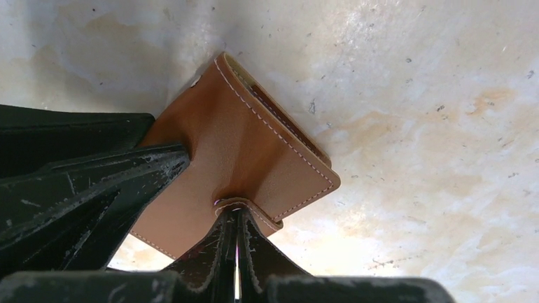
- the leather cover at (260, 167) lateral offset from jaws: 0.5 inches right
